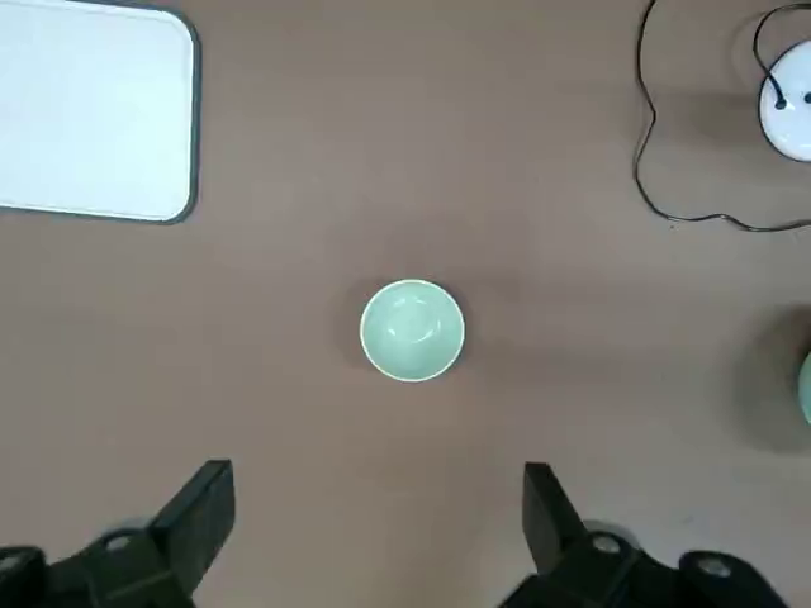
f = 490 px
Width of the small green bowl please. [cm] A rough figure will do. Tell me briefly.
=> Around 12 cm across.
